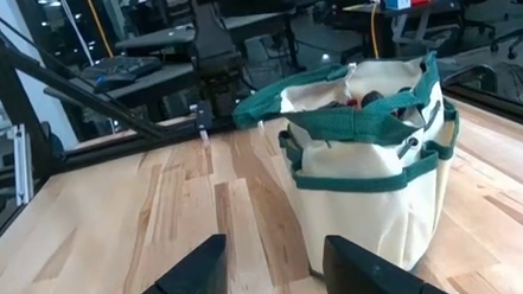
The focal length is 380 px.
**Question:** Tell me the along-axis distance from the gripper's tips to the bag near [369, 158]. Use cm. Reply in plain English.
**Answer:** The bag near [369, 158] lies ahead of the gripper tips, along the gripper axis, by 11.5 cm.

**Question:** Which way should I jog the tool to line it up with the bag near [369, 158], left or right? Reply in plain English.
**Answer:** The bag near [369, 158] is positioned to the gripper's right.

